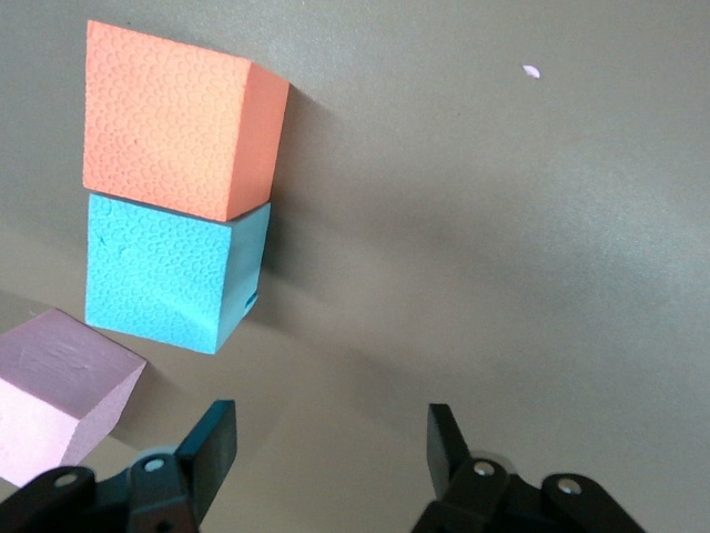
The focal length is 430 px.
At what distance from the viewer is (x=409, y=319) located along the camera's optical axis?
24.1 cm

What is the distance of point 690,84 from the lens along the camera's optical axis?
0.195 metres

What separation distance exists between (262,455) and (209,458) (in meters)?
0.162

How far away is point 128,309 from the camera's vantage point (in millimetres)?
183

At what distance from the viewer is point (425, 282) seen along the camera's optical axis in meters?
0.233

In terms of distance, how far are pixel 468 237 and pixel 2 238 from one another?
26.1cm

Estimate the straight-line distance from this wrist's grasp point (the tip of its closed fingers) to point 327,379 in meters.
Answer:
0.092

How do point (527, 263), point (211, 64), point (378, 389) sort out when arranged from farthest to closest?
point (378, 389)
point (527, 263)
point (211, 64)

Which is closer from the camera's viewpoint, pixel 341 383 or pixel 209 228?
pixel 209 228

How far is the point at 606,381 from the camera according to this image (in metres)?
0.244

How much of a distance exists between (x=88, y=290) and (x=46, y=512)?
111 millimetres

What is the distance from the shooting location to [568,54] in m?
0.195

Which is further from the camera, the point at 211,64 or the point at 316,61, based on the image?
the point at 316,61

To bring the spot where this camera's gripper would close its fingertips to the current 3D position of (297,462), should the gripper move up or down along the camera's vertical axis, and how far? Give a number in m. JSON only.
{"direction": "down", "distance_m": 0.061}

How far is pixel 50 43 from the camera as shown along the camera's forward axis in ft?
0.688

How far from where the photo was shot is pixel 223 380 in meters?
0.262

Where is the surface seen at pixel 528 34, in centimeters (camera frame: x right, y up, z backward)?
(7.7, 10.7, -19.4)

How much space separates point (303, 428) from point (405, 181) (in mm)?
163

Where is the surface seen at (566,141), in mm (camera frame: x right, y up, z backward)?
(100, 63, -206)

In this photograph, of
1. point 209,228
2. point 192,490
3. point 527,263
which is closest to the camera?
point 192,490

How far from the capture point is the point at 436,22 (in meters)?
0.195

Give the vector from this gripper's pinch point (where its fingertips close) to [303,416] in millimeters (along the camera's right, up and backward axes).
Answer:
(-24, -28, -101)

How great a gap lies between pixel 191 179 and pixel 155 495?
111 millimetres

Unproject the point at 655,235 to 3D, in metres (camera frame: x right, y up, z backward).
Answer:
(0.151, 0.018, -0.217)

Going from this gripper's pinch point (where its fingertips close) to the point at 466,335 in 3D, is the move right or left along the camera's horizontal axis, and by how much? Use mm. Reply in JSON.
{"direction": "right", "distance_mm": 71}

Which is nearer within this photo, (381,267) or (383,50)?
(383,50)

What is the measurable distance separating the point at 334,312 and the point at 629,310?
16.0 cm
